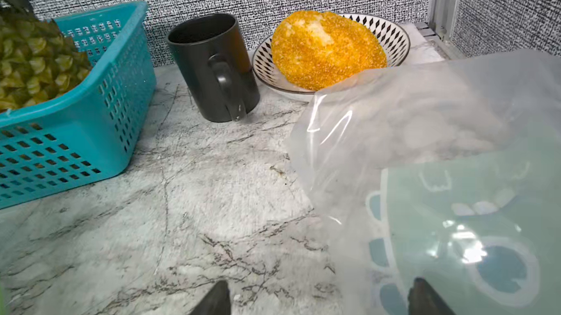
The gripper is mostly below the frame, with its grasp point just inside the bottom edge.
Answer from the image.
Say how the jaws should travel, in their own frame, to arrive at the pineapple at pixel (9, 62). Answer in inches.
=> left by 10.1 in, up by 1.6 in, forward by 6.4 in
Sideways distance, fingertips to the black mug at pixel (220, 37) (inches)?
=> left by 4.3 in
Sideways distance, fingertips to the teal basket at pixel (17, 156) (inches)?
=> left by 10.7 in
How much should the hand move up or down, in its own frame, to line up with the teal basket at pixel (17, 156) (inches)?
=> down by 1.3 in
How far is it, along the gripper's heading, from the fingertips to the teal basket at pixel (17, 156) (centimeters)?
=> 14.7 cm
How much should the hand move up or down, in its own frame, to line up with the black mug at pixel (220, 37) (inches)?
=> up by 1.9 in
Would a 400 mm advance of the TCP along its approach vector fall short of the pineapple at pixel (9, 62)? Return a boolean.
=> false
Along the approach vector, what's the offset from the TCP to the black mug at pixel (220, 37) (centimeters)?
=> 24.1 cm
